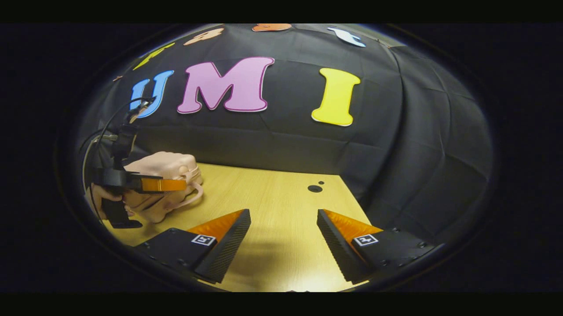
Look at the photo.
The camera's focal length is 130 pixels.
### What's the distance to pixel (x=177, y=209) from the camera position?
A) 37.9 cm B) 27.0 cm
B)

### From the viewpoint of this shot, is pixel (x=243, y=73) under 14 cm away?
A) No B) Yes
A)

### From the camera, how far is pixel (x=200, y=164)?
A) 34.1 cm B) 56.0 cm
B)

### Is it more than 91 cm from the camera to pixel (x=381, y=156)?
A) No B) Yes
A)

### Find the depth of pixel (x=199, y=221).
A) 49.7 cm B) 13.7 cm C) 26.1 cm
C)

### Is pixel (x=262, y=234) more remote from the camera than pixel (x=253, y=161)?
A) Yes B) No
B)

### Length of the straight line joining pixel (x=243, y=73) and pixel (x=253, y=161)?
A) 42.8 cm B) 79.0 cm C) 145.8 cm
A)

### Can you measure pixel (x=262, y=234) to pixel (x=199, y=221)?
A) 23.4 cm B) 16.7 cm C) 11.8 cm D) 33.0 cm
B)

